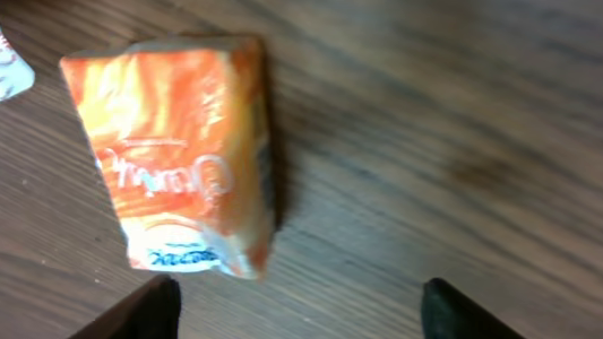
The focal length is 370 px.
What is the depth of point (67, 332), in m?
0.219
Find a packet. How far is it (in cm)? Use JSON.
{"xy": [168, 94], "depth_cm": 9.4}
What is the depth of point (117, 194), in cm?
11.3
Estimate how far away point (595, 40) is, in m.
0.088
